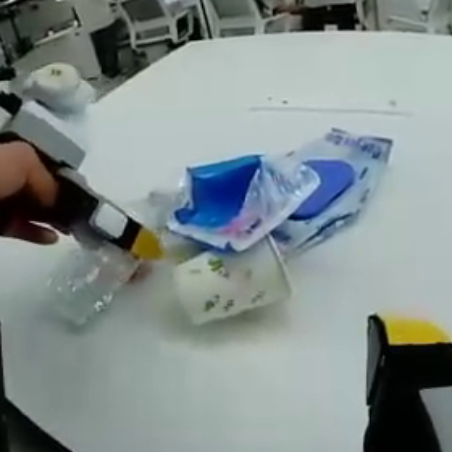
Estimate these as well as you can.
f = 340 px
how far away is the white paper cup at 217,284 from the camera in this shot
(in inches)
9.5 inches
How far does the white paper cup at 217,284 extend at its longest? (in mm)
82 millimetres
